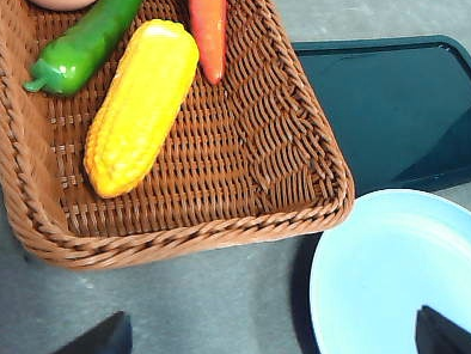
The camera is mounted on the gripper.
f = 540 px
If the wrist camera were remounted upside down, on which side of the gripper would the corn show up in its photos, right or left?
right

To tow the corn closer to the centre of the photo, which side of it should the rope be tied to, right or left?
right

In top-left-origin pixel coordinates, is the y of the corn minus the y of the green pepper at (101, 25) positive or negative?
positive

